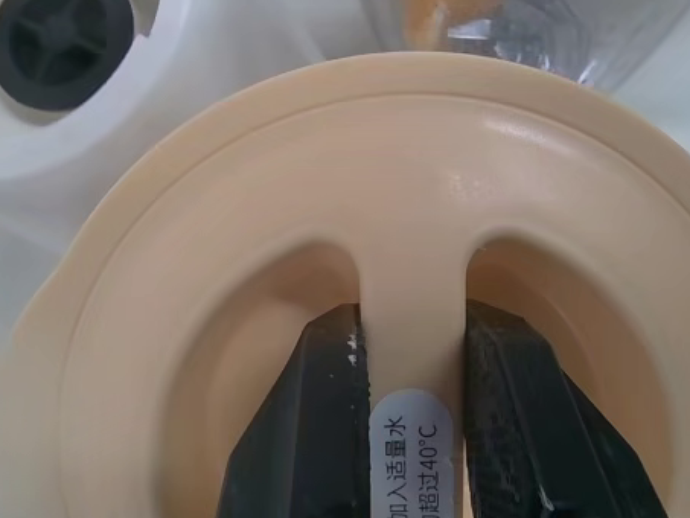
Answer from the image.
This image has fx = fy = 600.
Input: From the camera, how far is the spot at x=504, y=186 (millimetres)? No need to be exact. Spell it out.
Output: ninety-five millimetres
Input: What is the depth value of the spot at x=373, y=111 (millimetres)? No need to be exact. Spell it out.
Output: ninety-eight millimetres
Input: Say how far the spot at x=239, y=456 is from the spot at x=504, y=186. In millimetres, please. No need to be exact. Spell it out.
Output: fifty-seven millimetres
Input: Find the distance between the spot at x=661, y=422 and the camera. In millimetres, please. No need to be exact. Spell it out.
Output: ninety-five millimetres
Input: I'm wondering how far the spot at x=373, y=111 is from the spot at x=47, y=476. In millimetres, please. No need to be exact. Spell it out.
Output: seventy-nine millimetres
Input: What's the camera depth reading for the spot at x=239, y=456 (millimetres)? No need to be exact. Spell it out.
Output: sixty-seven millimetres
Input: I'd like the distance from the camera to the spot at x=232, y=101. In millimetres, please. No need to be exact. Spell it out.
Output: ninety-eight millimetres
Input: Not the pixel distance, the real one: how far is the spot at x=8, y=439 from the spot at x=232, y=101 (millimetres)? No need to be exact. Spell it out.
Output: sixty-six millimetres
